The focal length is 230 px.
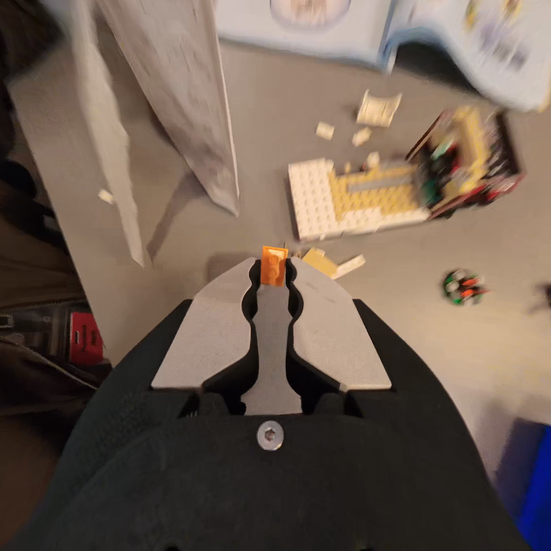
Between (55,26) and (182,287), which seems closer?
(182,287)

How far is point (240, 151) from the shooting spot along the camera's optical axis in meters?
0.23

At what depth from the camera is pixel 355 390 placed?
0.206 ft

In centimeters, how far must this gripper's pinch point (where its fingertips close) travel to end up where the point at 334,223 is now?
8.1

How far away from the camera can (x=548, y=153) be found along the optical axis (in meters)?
0.22

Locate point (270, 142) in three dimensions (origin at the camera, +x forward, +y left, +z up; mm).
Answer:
(231, 5, 133)

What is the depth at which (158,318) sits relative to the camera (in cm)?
21.3

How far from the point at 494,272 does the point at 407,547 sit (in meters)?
0.25

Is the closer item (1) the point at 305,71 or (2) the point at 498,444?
(2) the point at 498,444

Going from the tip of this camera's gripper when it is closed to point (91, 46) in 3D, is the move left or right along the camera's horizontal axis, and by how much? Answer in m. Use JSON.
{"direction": "left", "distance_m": 0.059}

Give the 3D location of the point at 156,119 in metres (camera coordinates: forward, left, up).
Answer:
(0.237, 0.122, 0.160)

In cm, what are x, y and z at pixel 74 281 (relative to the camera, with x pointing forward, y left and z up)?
(24.3, 21.1, -0.6)

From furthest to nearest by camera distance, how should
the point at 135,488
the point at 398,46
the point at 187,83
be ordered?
the point at 398,46
the point at 187,83
the point at 135,488

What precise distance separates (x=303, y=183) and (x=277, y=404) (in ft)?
0.63

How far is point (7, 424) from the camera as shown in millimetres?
159

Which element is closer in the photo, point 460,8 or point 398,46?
point 460,8

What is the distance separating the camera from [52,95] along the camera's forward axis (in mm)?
243

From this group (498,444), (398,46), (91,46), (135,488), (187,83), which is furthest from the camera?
(398,46)

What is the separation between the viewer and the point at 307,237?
0.659ft

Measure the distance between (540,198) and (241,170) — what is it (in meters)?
0.28

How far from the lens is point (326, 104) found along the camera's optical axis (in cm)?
23.4

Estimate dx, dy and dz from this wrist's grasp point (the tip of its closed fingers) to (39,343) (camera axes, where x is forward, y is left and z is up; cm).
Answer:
(5.7, 20.5, -6.8)

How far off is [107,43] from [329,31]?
9.27 inches

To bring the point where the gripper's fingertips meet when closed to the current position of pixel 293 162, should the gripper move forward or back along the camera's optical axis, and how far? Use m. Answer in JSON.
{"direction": "forward", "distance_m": 0.084}

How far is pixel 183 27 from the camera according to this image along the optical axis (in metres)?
0.10

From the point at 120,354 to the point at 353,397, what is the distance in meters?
0.22

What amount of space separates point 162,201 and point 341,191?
170 mm
